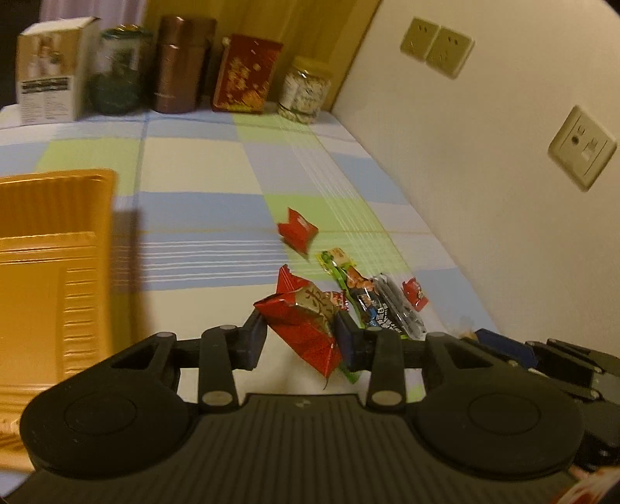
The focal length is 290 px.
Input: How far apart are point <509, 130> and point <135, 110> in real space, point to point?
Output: 25.9 inches
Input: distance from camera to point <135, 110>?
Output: 17.8 inches
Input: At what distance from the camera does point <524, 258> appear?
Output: 13.2 inches
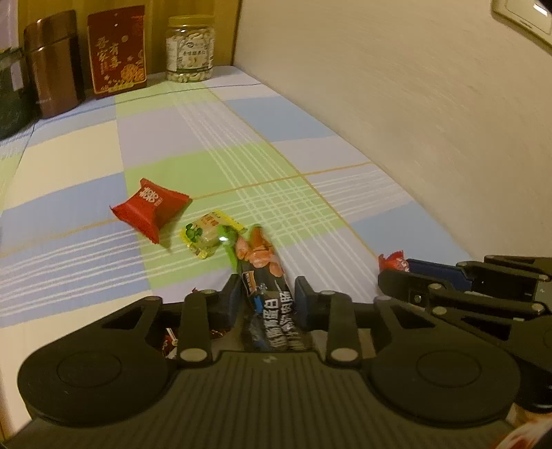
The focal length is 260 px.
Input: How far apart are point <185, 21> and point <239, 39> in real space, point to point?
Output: 7.2 inches
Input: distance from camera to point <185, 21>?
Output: 14.1 inches
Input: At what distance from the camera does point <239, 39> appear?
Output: 20.0 inches
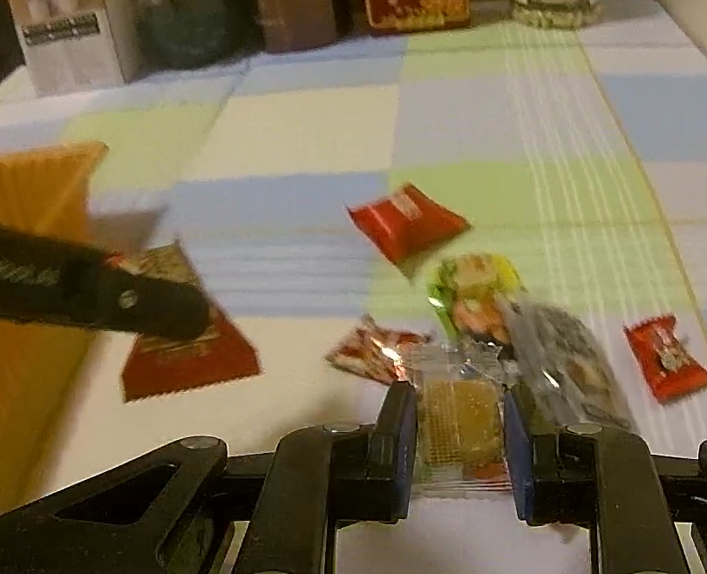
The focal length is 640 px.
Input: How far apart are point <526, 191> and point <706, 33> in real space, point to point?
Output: 12.3 inches
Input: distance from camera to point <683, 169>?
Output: 15.8 inches
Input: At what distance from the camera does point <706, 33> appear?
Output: 20.8 inches
